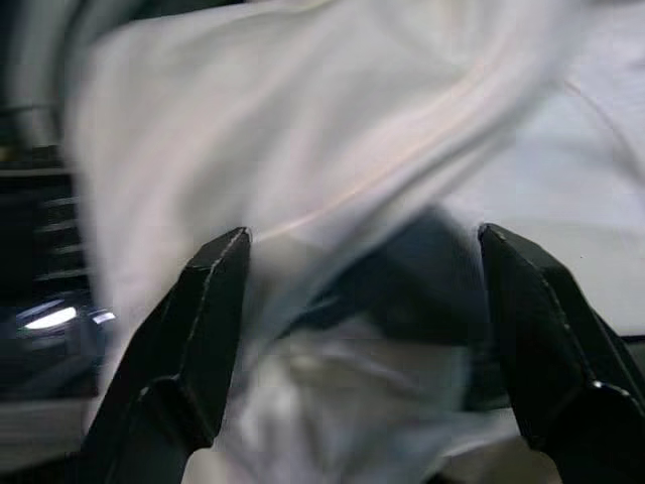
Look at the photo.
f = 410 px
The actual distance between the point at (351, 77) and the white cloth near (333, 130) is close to 1.7 centimetres.
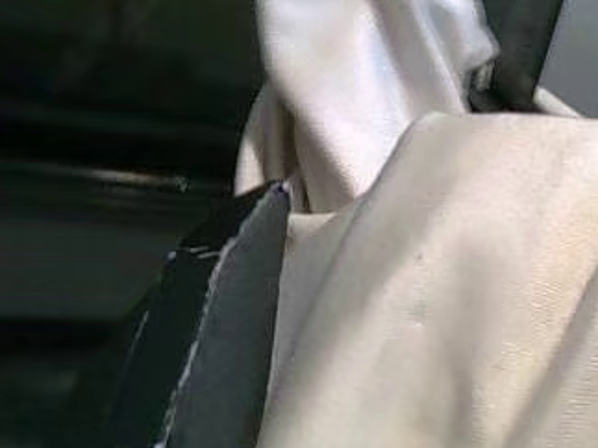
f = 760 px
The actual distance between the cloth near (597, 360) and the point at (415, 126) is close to 4.4 centimetres.
